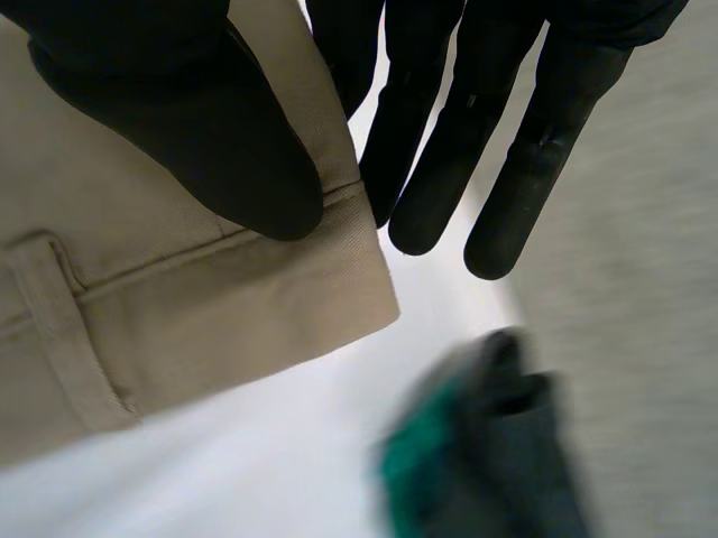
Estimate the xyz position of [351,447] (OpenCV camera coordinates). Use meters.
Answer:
(-0.003, 0.133, 0.322)

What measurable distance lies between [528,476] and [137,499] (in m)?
0.228

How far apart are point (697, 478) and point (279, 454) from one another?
24.06 inches

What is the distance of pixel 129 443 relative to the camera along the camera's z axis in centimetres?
21.9

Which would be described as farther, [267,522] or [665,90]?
[665,90]

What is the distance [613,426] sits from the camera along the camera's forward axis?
2.083 feet

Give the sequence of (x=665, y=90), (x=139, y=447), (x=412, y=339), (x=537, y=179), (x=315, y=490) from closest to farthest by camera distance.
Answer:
(x=537, y=179) → (x=139, y=447) → (x=315, y=490) → (x=412, y=339) → (x=665, y=90)

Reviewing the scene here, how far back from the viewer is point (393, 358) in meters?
0.386

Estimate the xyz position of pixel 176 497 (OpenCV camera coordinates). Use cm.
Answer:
(-9.2, 12.0, 22.7)

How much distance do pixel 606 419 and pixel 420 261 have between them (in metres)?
0.416

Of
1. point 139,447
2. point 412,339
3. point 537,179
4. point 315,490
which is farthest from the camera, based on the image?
point 412,339

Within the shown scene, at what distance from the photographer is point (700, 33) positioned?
0.500 m

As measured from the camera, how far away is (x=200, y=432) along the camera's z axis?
245mm

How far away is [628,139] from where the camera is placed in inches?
22.04

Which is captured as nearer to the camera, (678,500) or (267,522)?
(267,522)

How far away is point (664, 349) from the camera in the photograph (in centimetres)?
57.8

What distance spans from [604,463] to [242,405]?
0.620 m

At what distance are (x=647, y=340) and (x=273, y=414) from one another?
0.541 m

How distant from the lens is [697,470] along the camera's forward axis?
0.582 m

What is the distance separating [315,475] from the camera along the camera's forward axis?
11.50 inches

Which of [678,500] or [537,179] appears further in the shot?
[678,500]

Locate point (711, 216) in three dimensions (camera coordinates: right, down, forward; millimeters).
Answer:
(427, -58, 524)

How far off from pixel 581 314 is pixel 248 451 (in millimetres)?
539
